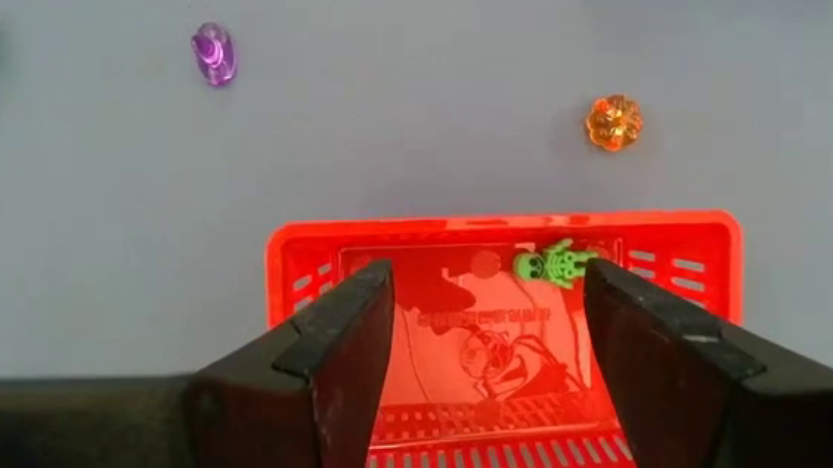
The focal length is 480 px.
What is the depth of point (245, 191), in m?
0.196
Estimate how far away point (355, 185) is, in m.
0.201
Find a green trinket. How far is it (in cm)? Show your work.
Pixel: (553, 265)
Edges: (551, 282), (560, 240)
Size in the image = sqrt((560 - 551)^2 + (282 - 240)^2) = 43 px
True size ≈ 1.8 cm
Distance from the camera = focal length * true size / size in the image = 480 * 1.8 / 43 = 20.1 cm
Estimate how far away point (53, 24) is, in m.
0.186
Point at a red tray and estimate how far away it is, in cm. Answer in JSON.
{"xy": [494, 232], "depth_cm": 16.3}
